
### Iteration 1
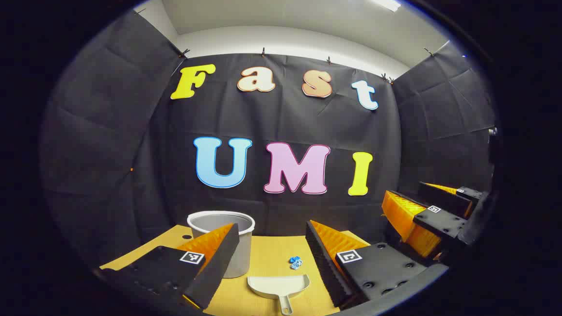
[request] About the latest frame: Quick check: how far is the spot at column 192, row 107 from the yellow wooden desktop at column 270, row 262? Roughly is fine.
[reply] around 97 cm
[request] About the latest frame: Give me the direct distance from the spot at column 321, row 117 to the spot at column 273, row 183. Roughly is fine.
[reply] around 48 cm

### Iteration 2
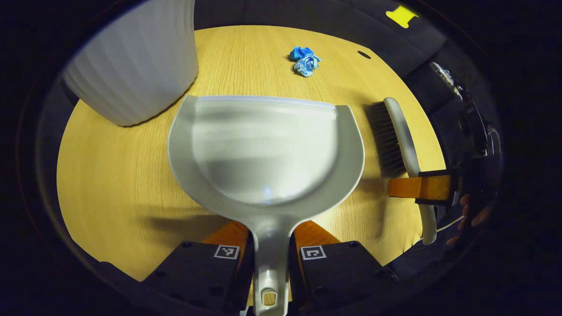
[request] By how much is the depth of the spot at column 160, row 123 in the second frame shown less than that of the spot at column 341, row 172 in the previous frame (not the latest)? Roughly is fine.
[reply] 66 cm
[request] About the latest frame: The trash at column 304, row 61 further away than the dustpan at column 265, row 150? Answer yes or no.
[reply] yes
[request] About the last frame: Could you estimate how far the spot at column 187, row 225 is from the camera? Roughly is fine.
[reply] around 13 cm
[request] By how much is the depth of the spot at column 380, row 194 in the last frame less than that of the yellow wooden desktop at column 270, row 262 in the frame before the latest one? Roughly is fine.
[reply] 34 cm
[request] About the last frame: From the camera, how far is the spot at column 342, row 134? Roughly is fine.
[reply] around 17 cm
